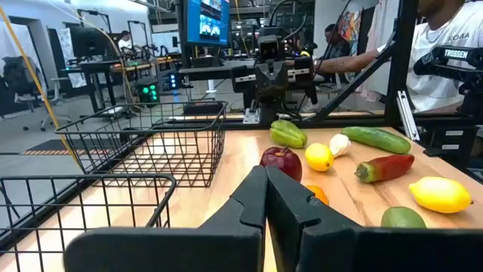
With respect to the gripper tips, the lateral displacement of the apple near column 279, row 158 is 1.8 inches right.
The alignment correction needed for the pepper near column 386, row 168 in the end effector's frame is 9.7 inches right and 5.7 inches down.
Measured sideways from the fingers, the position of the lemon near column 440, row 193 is 10.5 inches right.
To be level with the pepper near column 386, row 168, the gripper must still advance 11.7 inches.
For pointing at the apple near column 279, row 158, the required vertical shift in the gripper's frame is down.
